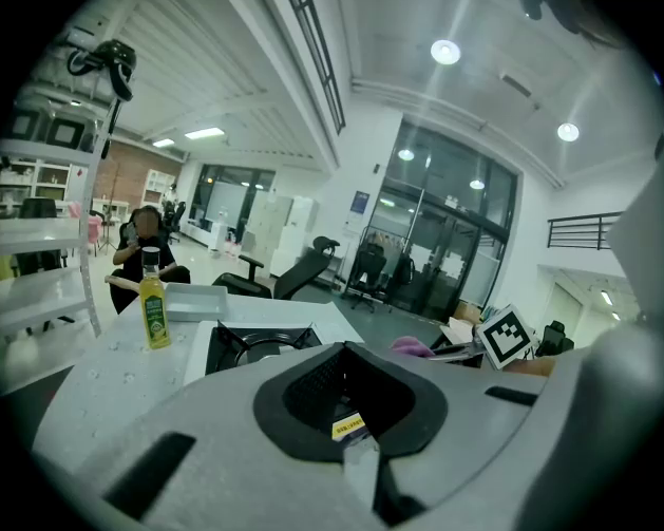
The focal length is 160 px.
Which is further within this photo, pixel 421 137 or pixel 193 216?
pixel 193 216

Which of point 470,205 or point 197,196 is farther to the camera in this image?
point 197,196

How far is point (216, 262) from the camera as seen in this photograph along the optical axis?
3.158m

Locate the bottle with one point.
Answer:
(154, 309)

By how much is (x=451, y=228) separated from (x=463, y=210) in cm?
54.0

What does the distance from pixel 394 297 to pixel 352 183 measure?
2651mm

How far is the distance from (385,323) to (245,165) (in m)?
5.157

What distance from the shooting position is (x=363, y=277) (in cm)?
268.9

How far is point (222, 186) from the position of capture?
4.045 metres

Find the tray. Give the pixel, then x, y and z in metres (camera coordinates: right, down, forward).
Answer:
(196, 301), at (-0.421, 0.111, 0.412)

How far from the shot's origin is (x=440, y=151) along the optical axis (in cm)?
292.3

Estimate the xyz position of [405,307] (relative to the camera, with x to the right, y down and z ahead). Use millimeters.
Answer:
(1674, 969, 3365)

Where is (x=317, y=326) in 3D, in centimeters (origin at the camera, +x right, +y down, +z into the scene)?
(-3.7, 15.1, 38.0)

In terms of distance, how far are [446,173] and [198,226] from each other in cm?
714.7

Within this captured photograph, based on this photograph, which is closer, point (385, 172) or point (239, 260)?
point (385, 172)

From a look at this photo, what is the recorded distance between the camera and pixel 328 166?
9.261 ft

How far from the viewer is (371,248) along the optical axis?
8.550 ft

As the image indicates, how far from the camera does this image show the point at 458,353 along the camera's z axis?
7.73 inches

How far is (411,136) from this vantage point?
3.003m
